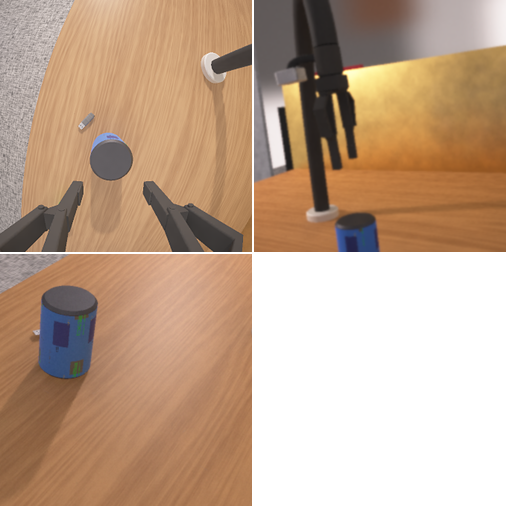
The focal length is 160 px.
In this image, the depth of the plug at (87, 121) is roughly 13.5 inches.
Between the can at (110, 157) and the spot at pixel (31, 57), the one lying at greater depth is the spot at pixel (31, 57).
Along the camera's viewing axis, the spot at pixel (135, 229) is 15.5 inches out.
From the lens, the spot at pixel (78, 57) is about 13.3 inches away.
The estimated depth of the spot at pixel (165, 51) from the camera is 14.7 inches.
The spot at pixel (93, 231) and the spot at pixel (59, 19) differ in depth, and the closer of them is the spot at pixel (93, 231).
The distance of the plug at (87, 121) from the can at (110, 157) is about 4.9 inches.
The picture puts the spot at pixel (166, 3) at a depth of 14.5 inches.
